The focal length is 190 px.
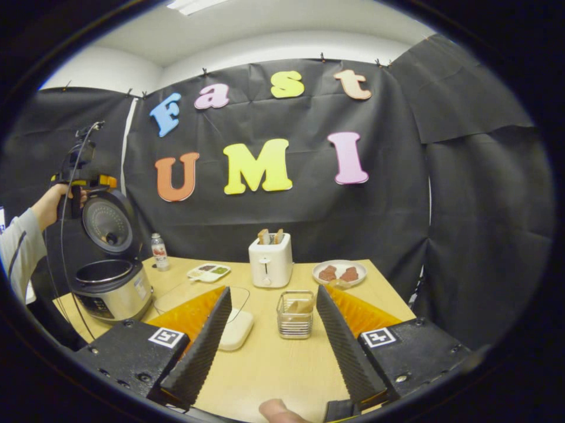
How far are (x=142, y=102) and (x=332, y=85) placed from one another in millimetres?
1364

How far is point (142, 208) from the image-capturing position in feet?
3.120

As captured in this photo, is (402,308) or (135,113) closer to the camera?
(402,308)

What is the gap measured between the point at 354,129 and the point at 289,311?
941mm

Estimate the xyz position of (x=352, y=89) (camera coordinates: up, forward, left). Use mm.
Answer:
(815, 830, -424)

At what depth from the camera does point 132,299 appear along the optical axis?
0.304 metres

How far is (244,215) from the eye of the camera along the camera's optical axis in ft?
3.036

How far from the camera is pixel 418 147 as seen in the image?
0.774 meters

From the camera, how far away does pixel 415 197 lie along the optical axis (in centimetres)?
80.4

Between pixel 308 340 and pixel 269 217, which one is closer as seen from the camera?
pixel 308 340

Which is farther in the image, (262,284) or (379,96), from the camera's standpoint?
(379,96)

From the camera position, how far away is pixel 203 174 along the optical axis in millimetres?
932

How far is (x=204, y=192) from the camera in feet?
3.075

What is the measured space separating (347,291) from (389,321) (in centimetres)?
52.0

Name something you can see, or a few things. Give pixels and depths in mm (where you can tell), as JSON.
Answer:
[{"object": "bottle", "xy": [159, 251], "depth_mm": 698}, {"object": "clear lid", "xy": [243, 297]}, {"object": "small sectioned dish", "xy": [209, 271], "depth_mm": 721}, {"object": "wire chopstick holder", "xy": [295, 316]}, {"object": "rice cooker", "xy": [110, 289]}, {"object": "table", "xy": [270, 370]}]

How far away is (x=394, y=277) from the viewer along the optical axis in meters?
0.866

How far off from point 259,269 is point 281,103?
3.142 feet

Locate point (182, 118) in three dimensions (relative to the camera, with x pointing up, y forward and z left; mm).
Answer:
(668, 917, 613)
